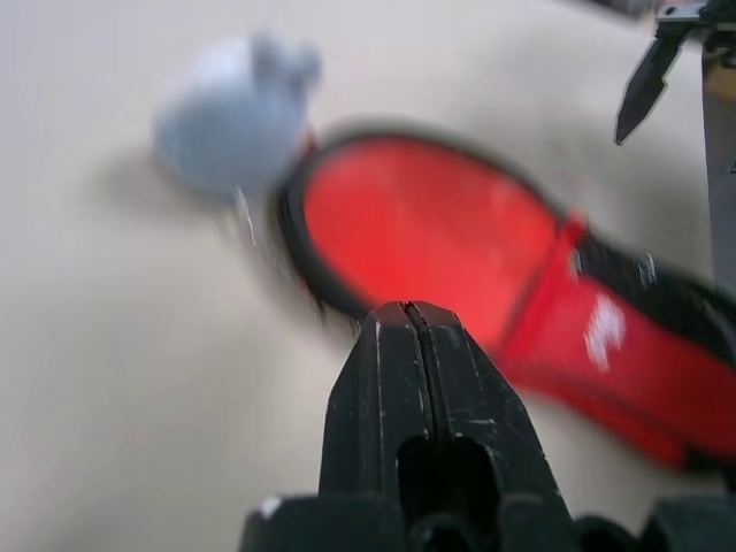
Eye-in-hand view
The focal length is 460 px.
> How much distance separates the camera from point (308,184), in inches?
9.6 inches
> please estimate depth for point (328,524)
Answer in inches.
1.9 inches
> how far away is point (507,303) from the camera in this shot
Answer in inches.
9.2 inches
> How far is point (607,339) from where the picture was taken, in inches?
8.8 inches
